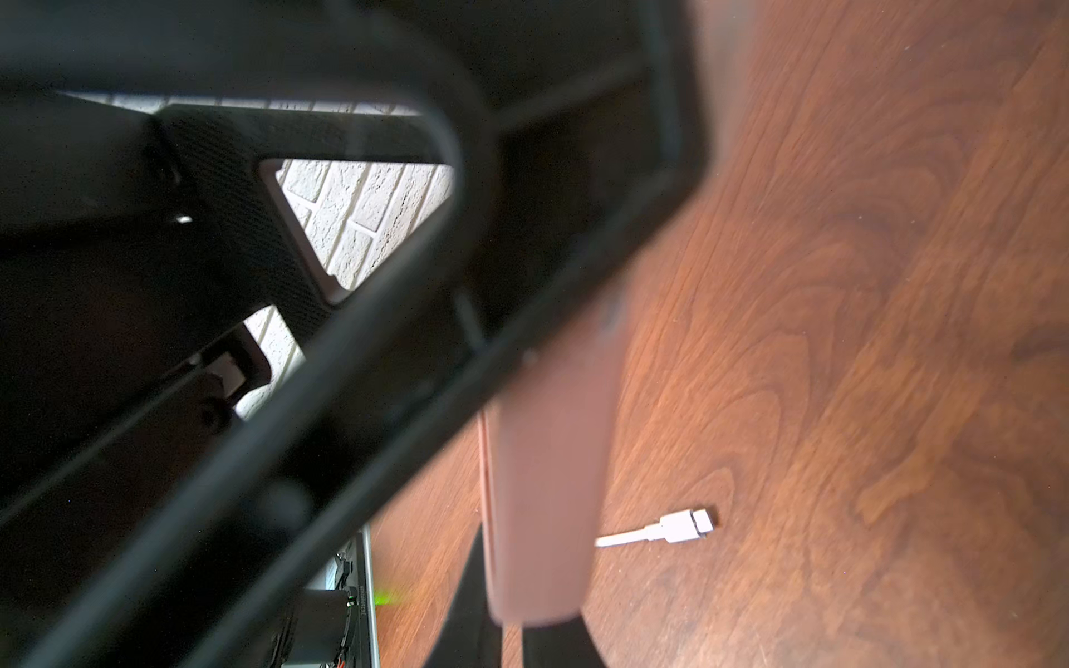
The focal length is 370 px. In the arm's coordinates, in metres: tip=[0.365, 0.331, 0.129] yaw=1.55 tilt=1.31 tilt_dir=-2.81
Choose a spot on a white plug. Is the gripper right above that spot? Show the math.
White plug: at (685, 525)
Spot straight below the gripper: (741, 581)
Offset right in the image: about -0.015 m
Offset up in the image: about 0.022 m
Image right, in the arm's axes = (cos(yaw), sin(yaw)) = (cos(1.55), sin(1.55)) = (0.021, 1.000)
Image up, in the arm's axes = (-sin(yaw), cos(yaw)) = (-1.000, 0.021)
Move = offset right * image right + offset up * image up = -0.015 * (0.021, 1.000) + 0.022 * (-1.000, 0.021) = (-0.022, -0.015) m
Target = tip + move = (0.365, 0.331) + (-0.022, -0.015) = (0.343, 0.316) m
Distance to move = sqrt((-0.022)^2 + (-0.015)^2) = 0.027 m
Lined up (within 0.02 m)? 0.027 >= 0.02, so no
